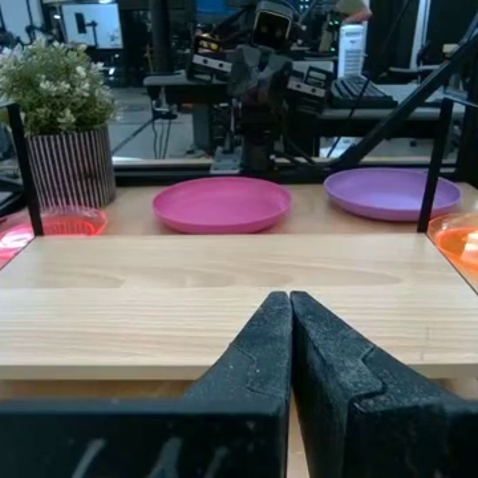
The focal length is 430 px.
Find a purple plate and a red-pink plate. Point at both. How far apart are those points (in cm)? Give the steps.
Purple plate: pixel (377, 193), depth ~ 67.2 cm
Red-pink plate: pixel (227, 205), depth ~ 63.1 cm
Difference across the image ~ 23.3 cm
Depth difference = 67.2 - 63.1 = 4.1 cm
Total distance = sqrt(difference across the image**2 + depth difference**2) = sqrt(23.3**2 + 4.1**2) = 23.7 cm
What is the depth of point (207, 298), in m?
0.335
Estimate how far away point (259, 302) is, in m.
0.330
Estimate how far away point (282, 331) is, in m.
0.082
